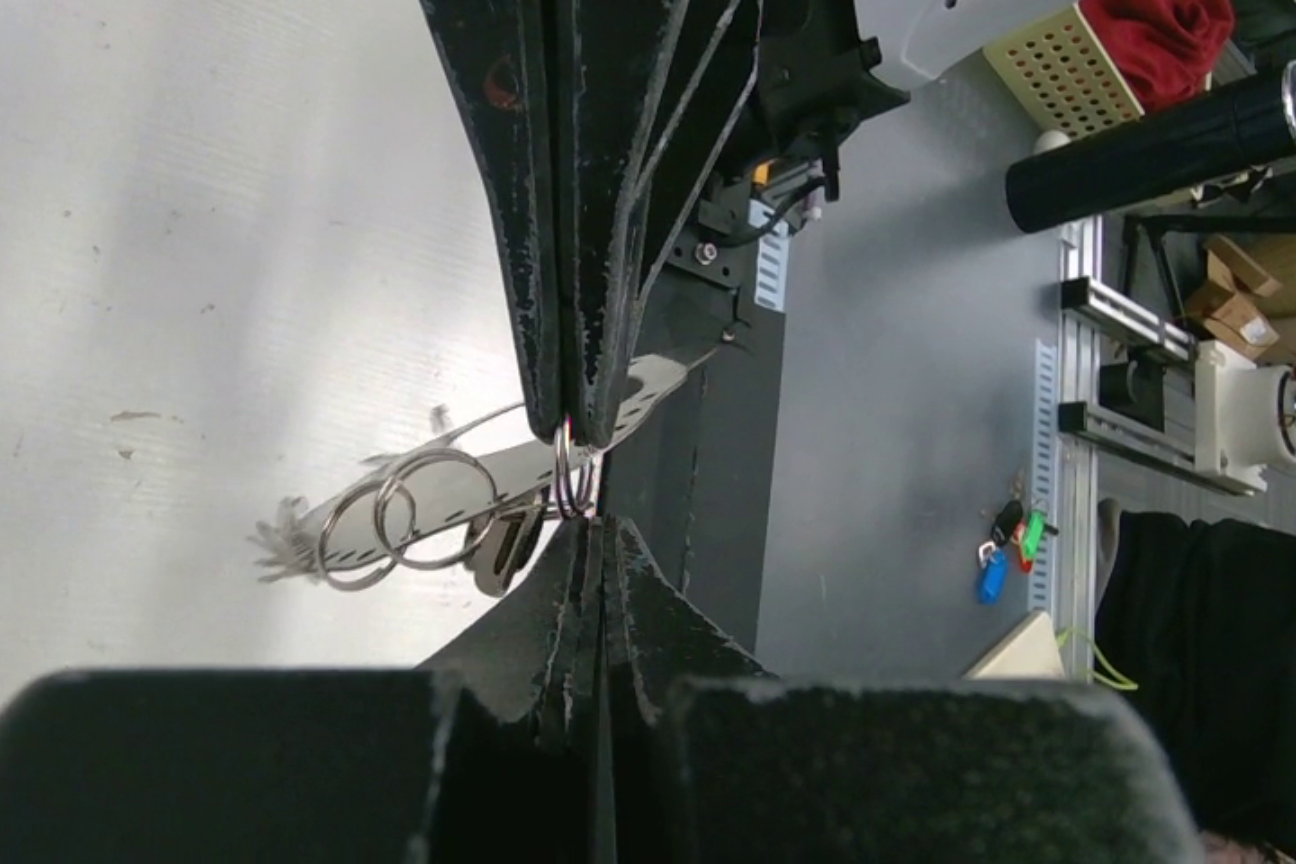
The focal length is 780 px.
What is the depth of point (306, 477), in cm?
36.2
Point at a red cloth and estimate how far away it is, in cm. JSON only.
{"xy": [1170, 71], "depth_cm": 75.0}
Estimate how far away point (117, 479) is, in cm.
32.1
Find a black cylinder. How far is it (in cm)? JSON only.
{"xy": [1250, 125], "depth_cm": 57.4}
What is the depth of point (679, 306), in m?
0.49
